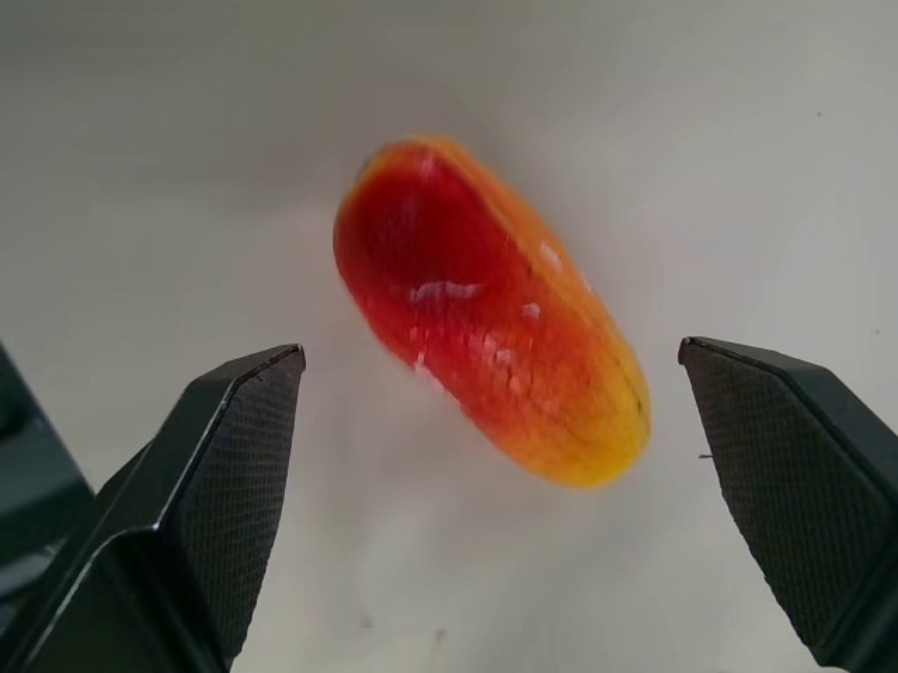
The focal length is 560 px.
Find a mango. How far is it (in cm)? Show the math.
Location: (491, 368)
Opposite edges: (437, 383), (561, 244)
Span in the image = √((561 - 437)² + (383 - 244)²) = 186 px
Real span ≈ 4.6 cm
Distance = focal length × real span / span in the image = 560 × 4.6 / 186 = 13.8 cm
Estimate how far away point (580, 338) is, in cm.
13.1
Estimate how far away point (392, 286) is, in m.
0.125
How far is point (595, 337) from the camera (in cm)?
13.4
